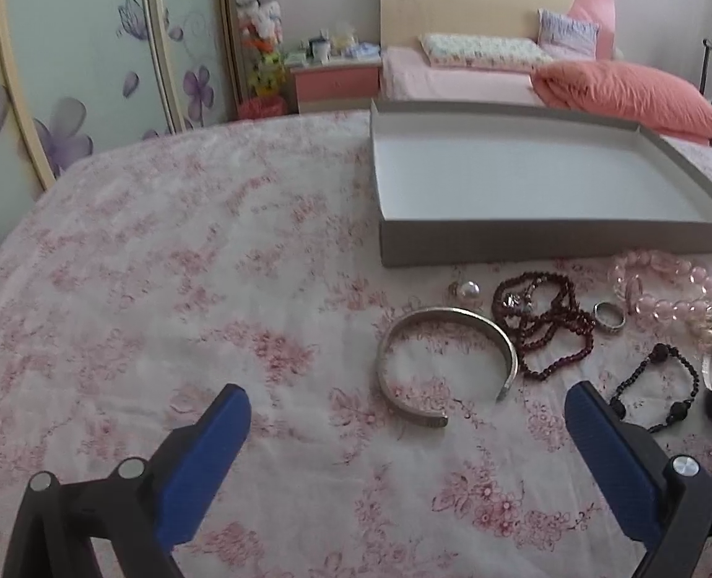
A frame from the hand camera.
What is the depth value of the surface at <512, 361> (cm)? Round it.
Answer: 17
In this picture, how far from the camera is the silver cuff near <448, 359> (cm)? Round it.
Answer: 18
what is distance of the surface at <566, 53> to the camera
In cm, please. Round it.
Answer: 157
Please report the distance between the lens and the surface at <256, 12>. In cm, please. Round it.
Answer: 155
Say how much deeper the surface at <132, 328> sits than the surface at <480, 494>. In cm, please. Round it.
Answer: 8
